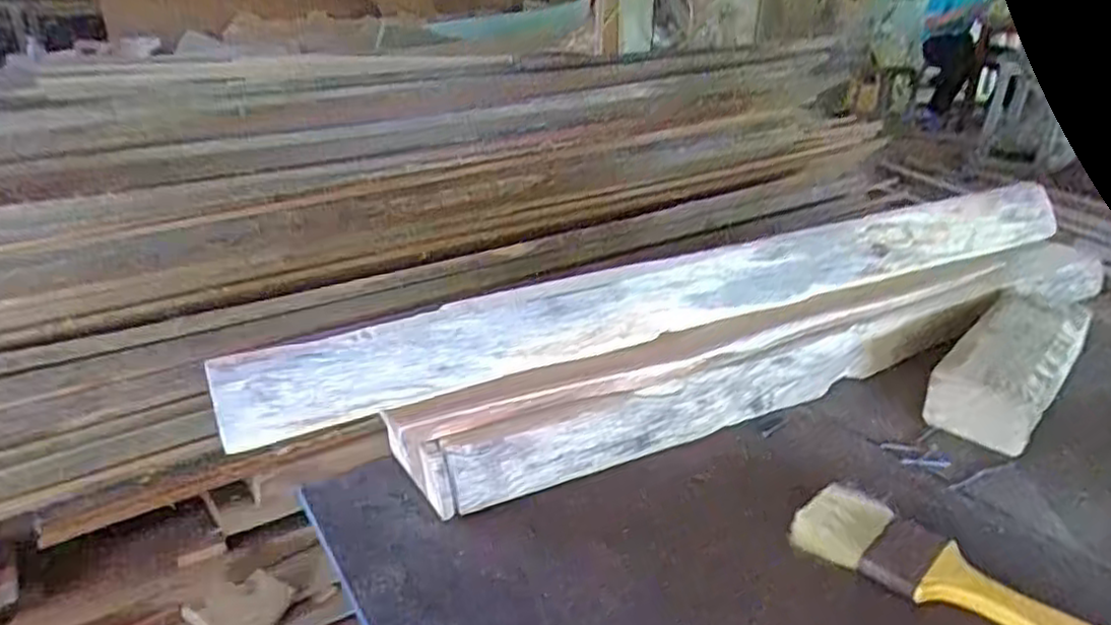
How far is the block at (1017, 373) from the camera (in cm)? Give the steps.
Endpoints: (1043, 297), (963, 439)
Actual size ~ 11.5 cm
Apparent size = sqrt((1043 - 963)**2 + (439 - 297)**2) = 163 px
Focal length ~ 720 px
Distance = focal length * actual size / apparent size = 720 * 11.5 / 163 = 50.8 cm
